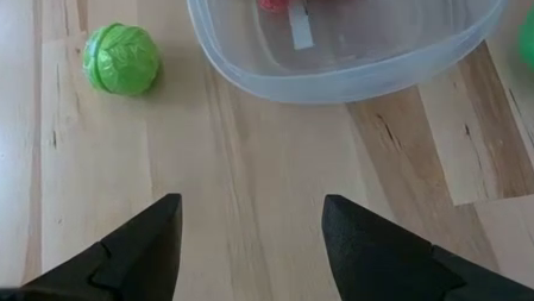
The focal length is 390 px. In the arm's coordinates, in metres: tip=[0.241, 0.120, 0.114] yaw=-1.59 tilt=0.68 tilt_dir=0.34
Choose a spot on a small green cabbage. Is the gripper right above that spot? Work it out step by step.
Small green cabbage: at (121, 58)
Spot straight below the gripper: (302, 237)
Offset right in the picture ~ -0.107 m
Offset up in the picture ~ 0.113 m
Picture right, in the arm's axes = (cos(yaw), sin(yaw)) = (cos(-1.59), sin(-1.59)) = (-0.019, -1.000)
Picture up, in the arm's axes = (-sin(yaw), cos(yaw)) = (1.000, -0.019)
Move = offset right * picture right + offset up * picture up = -0.107 * (-0.019, -1.000) + 0.113 * (1.000, -0.019) = (0.115, 0.105) m
Goal = tip + move = (0.241, 0.120) + (0.115, 0.105) = (0.356, 0.225) m
Length of the move = sqrt(0.115**2 + 0.105**2) = 0.156 m
Lined up (within 0.02 m)? 0.156 >= 0.02, so no
